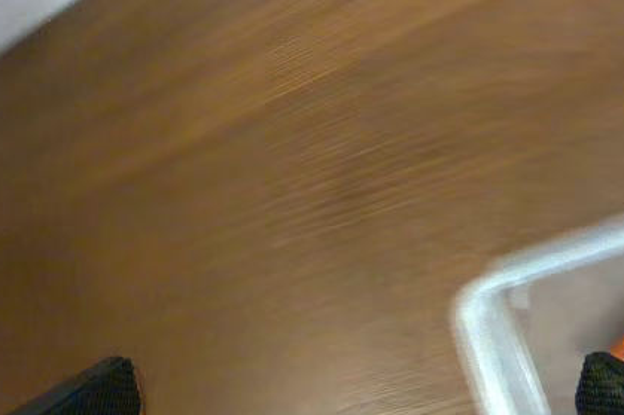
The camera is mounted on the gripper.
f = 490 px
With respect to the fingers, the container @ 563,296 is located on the right.
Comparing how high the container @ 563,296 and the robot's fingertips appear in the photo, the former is higher.
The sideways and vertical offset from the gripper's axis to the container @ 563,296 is 129 millimetres to the right and 112 millimetres down.
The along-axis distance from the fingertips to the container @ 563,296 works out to 180 millimetres.
